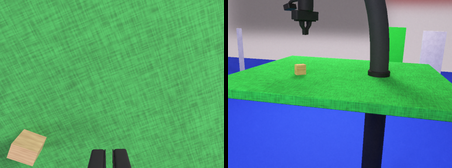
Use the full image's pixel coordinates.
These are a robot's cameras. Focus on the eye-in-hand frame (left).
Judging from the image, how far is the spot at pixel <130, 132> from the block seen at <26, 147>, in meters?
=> Roughly 0.156 m.
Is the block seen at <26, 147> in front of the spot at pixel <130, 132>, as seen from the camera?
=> Yes.
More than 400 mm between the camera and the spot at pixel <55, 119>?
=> No.
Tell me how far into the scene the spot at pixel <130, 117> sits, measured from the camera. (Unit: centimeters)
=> Roughly 27.5 cm.
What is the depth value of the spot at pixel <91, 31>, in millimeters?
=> Roughly 237 mm.
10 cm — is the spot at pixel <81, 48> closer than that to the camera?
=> No.
